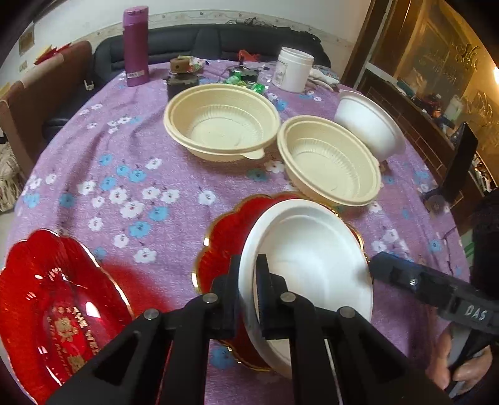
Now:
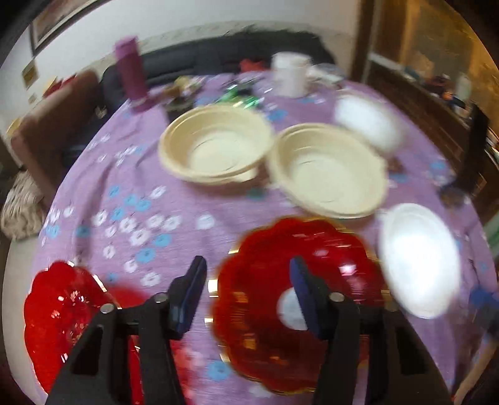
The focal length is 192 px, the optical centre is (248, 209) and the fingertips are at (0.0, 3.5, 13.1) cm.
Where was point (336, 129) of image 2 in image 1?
[338, 125]
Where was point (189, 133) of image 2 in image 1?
[195, 107]
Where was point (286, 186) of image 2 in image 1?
[292, 170]
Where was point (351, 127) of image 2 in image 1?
[350, 126]
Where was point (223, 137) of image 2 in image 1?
[227, 117]
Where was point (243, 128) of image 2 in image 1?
[249, 111]
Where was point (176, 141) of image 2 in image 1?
[181, 113]
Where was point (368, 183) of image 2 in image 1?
[363, 179]
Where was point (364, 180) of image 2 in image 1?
[359, 176]
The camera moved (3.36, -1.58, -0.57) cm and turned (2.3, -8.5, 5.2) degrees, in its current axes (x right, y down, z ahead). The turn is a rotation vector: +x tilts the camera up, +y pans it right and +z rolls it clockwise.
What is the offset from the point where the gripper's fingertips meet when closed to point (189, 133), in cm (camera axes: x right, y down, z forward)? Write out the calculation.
Same point in image 1: (195, 107)
Lens distortion: too large to triangulate
Depth by eye ≈ 26.2 cm
Right of the camera ≈ -9.0 cm
Down from the camera ≈ -11.5 cm
From the fingertips = (right, down, depth) − fingertips = (-9.0, -11.5, 26.2) − (0.0, 3.5, 13.1) = (-9.0, -15.0, 13.1) cm
Is that point where the fingertips would close? no
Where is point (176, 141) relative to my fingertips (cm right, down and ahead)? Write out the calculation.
Same point in image 1: (181, 113)
Lens distortion: too large to triangulate
Depth by eye ≈ 24.4 cm
Right of the camera ≈ -10.1 cm
Down from the camera ≈ -9.6 cm
From the fingertips = (right, down, depth) − fingertips = (-10.1, -9.6, 24.4) − (0.0, 3.5, 13.1) = (-10.1, -13.1, 11.3) cm
Is that point where the fingertips would close? no
